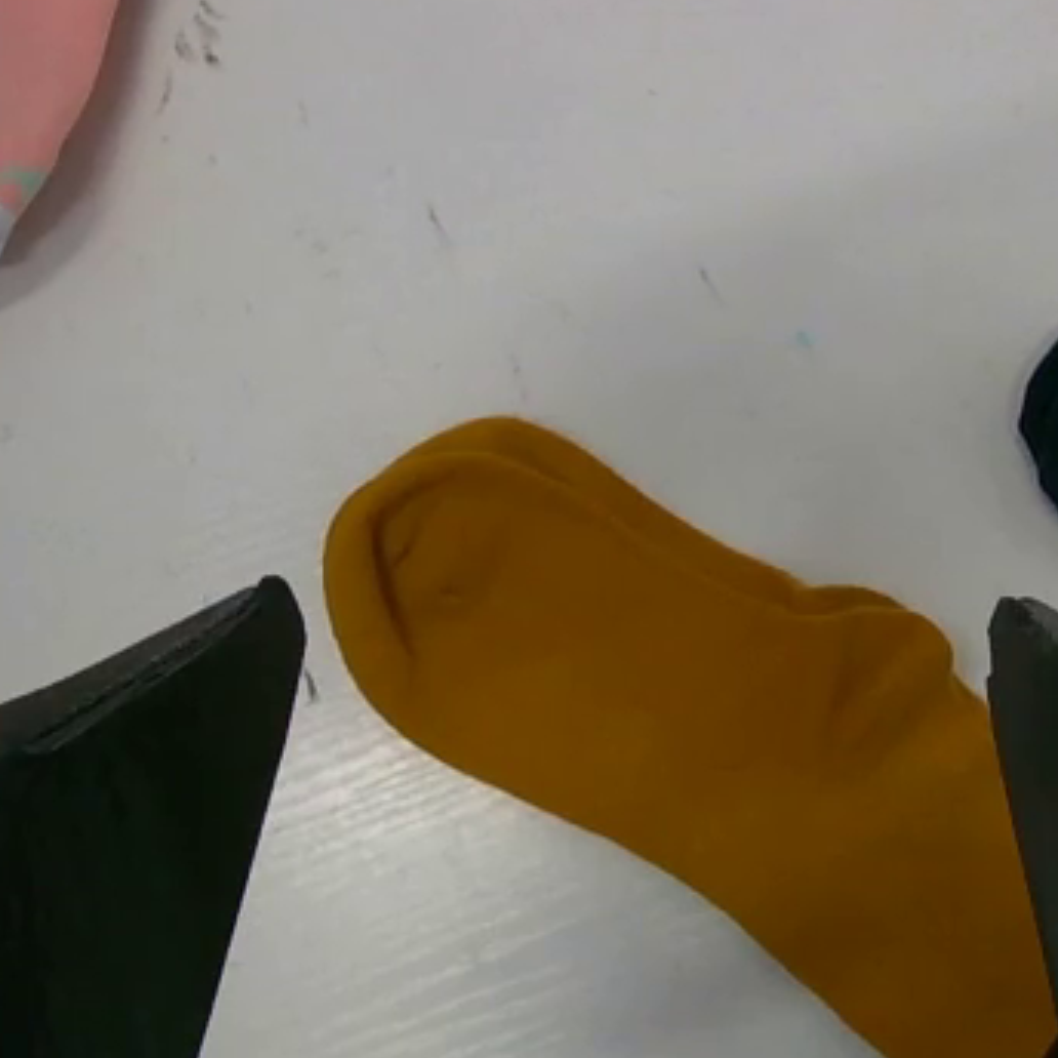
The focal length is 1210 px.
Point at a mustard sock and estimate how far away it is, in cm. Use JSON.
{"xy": [764, 730], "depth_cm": 33.2}
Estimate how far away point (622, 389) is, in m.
0.362
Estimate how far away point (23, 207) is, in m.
0.355
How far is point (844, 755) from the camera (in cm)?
33.0
